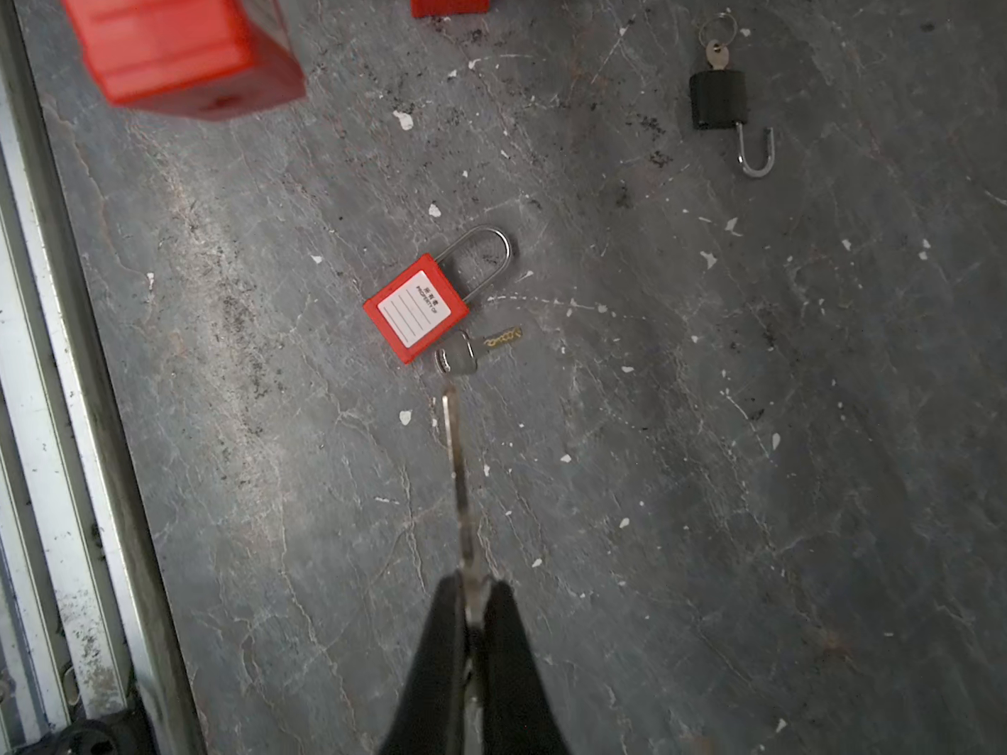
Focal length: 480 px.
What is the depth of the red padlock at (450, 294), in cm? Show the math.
Physical size: about 3.7 cm
Endpoints: (421, 257), (466, 314)
Size in pixels = sqrt((466 - 421)^2 + (314 - 257)^2) = 73 px
Distance from the camera = focal length * physical size / size in pixels = 480 * 3.7 / 73 = 24.3 cm
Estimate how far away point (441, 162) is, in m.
0.279
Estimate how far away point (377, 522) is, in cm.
27.4
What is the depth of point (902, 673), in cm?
29.8
